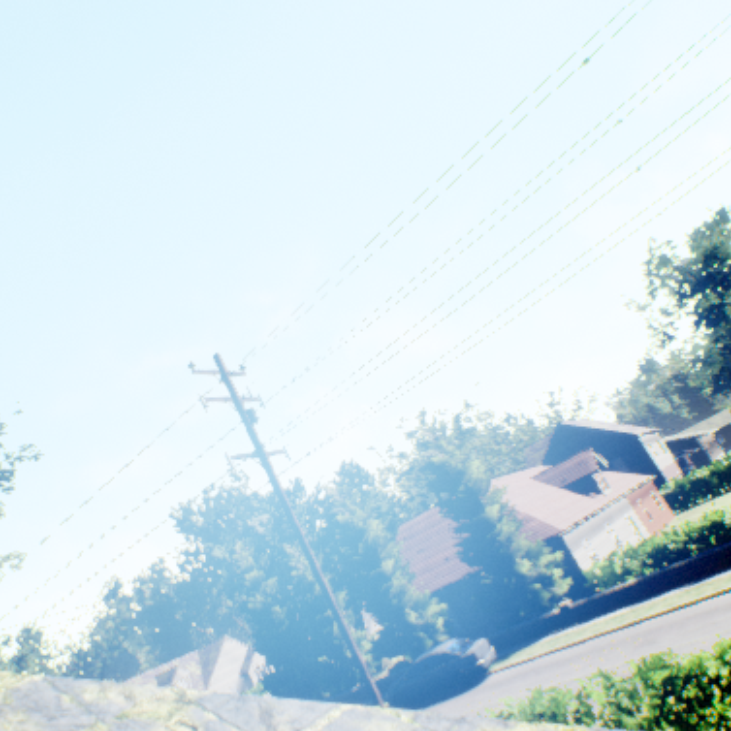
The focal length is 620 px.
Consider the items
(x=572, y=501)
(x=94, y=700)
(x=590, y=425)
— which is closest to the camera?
(x=94, y=700)

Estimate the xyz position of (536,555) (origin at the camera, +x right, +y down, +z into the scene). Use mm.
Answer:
(7351, 8604, 27673)

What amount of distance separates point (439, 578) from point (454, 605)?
5.24ft

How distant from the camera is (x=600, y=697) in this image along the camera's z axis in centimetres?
1069

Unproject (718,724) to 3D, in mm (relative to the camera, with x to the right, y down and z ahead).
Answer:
(5004, 5224, 9066)

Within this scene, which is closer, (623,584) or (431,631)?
(623,584)

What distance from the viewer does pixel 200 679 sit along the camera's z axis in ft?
204

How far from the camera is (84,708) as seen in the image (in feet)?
4.29

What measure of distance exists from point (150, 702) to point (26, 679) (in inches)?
13.0

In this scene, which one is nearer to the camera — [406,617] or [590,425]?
[406,617]

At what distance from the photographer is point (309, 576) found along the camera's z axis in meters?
33.7

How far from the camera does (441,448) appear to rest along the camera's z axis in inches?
1208

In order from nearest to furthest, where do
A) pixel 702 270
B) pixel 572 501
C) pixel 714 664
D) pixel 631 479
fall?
pixel 714 664, pixel 572 501, pixel 631 479, pixel 702 270

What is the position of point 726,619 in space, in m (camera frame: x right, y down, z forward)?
(9.58, 7.01, 17.36)

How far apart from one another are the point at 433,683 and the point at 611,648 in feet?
25.0

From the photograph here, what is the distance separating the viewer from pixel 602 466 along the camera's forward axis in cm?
4285

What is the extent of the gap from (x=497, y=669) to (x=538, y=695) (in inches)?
549

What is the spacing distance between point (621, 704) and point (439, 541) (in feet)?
88.6

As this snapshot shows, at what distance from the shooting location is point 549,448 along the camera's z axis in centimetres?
6114

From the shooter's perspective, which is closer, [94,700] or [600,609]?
[94,700]

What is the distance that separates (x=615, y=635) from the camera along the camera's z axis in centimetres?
2117

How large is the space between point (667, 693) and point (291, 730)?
988 centimetres

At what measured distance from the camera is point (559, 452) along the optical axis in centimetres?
6105
